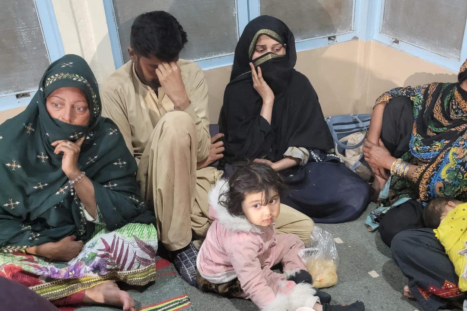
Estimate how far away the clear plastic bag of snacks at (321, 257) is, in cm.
225.4
